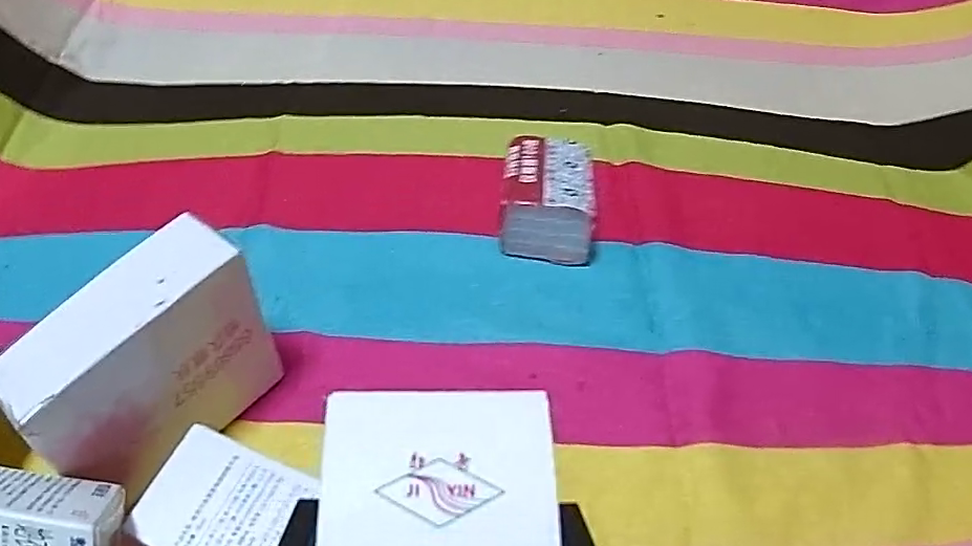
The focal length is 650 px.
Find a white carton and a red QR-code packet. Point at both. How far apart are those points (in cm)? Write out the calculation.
White carton: at (165, 346), depth ≈ 18.3 cm
Red QR-code packet: at (548, 176), depth ≈ 26.6 cm
Gap across the image ≈ 14.8 cm
Depth gap = 26.6 − 18.3 = 8.3 cm
Total distance = √(gap across the image² + depth gap²) = √(14.8² + 8.3²) = 17.0 cm
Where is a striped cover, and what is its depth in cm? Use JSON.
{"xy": [876, 370], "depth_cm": 23.1}
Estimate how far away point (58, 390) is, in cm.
15.7
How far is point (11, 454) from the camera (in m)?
0.216
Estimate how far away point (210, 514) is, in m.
0.166
